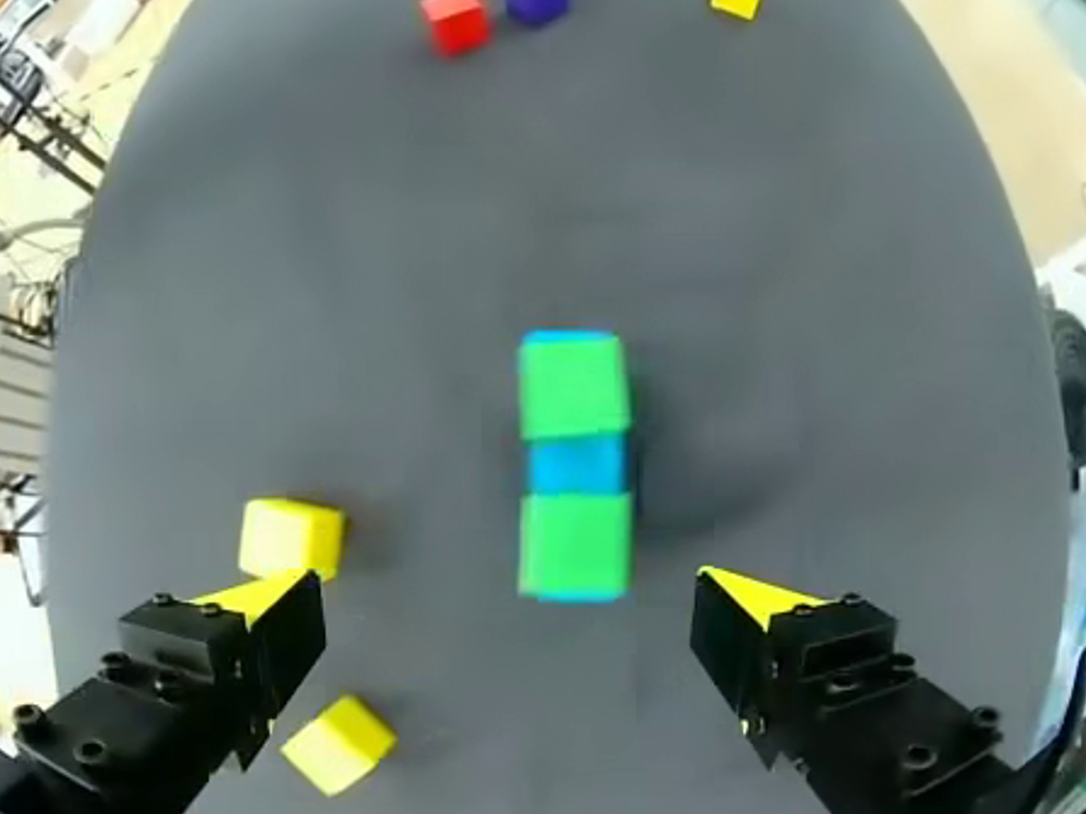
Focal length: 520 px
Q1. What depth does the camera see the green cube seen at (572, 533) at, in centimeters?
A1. 14.7

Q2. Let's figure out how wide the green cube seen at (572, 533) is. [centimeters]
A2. 3.3

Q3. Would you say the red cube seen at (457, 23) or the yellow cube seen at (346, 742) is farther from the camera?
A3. red cube

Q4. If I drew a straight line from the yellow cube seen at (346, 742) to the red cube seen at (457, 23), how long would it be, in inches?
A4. 14.5

